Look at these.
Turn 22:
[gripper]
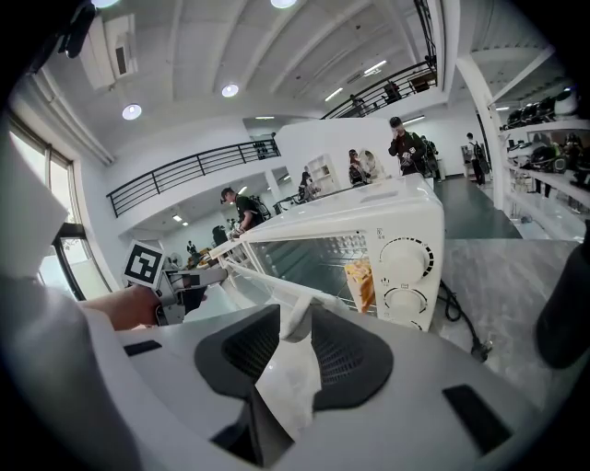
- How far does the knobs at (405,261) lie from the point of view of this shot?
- It's roughly 11 cm from the lens.
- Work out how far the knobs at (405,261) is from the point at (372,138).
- Roughly 391 cm.
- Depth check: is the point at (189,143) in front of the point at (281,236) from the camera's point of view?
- nope
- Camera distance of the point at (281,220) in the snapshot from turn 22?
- That's 30 cm.
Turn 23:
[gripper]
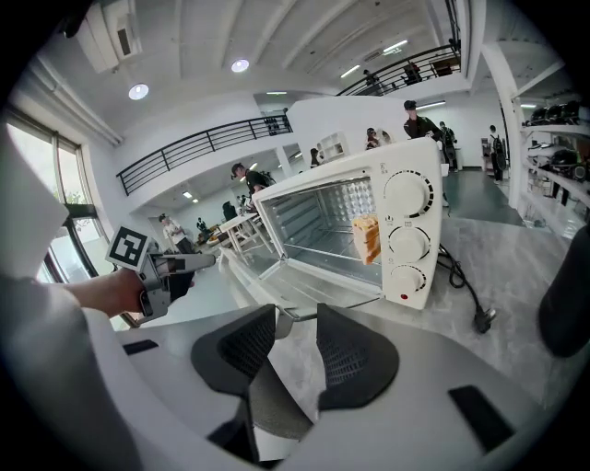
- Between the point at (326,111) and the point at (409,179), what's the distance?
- 470 cm
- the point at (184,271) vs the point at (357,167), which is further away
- That would be the point at (184,271).
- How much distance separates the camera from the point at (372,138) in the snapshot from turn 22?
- It's about 269 cm away.
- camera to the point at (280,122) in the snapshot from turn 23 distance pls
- Looks like 445 cm.
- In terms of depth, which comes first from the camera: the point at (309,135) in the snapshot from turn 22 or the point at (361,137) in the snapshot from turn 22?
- The point at (361,137) in the snapshot from turn 22 is the nearer one.
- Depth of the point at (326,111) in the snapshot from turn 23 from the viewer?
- 313 cm, roughly.
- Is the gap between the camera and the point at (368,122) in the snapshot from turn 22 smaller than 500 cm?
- yep
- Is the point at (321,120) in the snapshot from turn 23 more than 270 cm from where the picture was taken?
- yep
